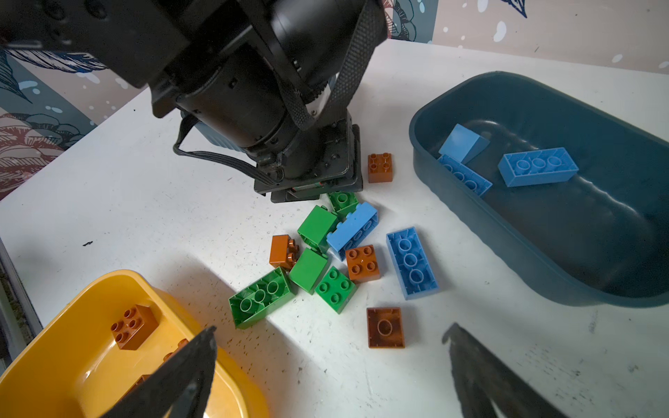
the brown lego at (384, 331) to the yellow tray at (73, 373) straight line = 33.7 cm
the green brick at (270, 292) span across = 3.6 cm
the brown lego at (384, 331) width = 3.2 cm
